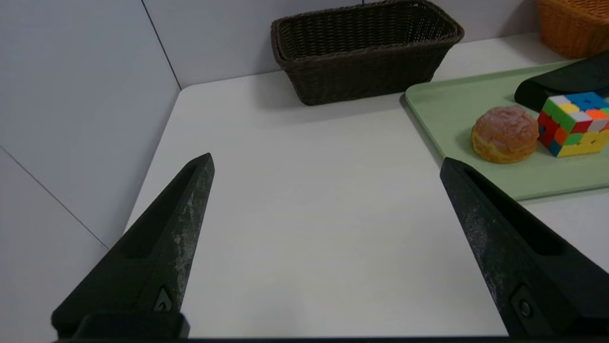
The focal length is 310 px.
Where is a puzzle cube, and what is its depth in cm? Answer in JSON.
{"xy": [574, 116], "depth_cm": 35.1}
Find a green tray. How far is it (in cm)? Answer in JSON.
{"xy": [449, 103], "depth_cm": 49.3}
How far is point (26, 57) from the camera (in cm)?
29.6
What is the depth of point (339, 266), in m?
0.317
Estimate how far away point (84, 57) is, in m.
0.374
